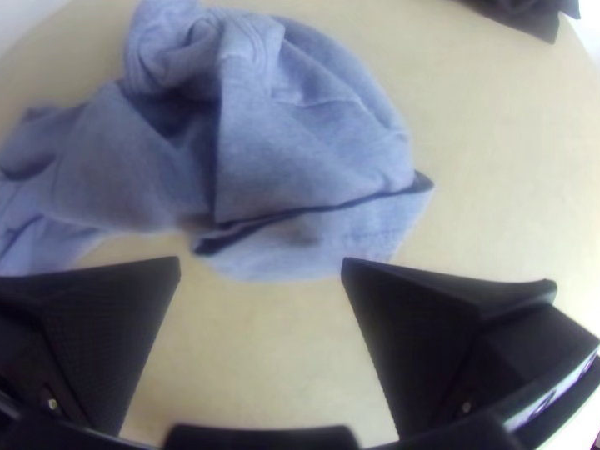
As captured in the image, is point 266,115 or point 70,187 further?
point 70,187

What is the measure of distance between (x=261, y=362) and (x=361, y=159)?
123 mm

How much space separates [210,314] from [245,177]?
0.311 ft

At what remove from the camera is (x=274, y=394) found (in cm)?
14.9

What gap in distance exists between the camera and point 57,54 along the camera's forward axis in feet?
0.826

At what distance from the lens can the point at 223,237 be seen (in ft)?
0.430

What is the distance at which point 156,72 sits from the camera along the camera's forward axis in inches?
5.28

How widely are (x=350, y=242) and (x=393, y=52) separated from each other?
14.5cm

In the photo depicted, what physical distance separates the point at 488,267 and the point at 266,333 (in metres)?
0.136

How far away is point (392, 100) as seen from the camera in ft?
0.547

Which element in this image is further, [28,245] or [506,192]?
[28,245]

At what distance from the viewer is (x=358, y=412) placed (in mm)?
140

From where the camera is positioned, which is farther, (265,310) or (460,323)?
(265,310)

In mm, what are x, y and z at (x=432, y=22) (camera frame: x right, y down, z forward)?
(116, -158, 172)

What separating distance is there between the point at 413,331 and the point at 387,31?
208 millimetres

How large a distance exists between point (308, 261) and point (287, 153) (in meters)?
0.057

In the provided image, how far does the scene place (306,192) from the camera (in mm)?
117

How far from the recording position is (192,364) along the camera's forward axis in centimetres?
15.8

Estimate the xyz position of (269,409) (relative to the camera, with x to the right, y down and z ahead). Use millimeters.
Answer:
(-14, 113, 147)

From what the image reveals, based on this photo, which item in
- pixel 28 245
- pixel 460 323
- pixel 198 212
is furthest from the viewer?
pixel 28 245

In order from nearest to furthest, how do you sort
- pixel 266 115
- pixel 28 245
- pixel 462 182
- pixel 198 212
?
pixel 266 115, pixel 198 212, pixel 462 182, pixel 28 245

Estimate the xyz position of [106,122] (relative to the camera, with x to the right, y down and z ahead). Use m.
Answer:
(-0.117, -0.060, 0.136)

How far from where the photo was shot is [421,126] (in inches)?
6.37
